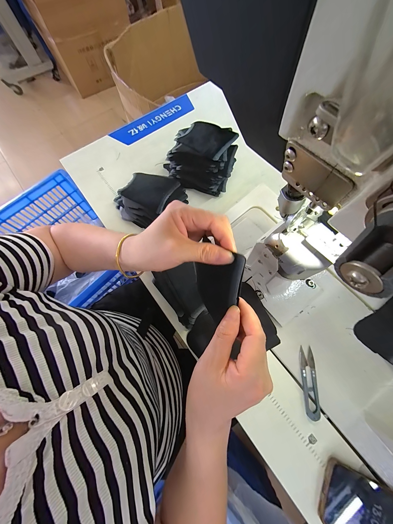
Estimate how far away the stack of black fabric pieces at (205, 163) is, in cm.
43.7
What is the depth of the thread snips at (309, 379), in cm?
30.5
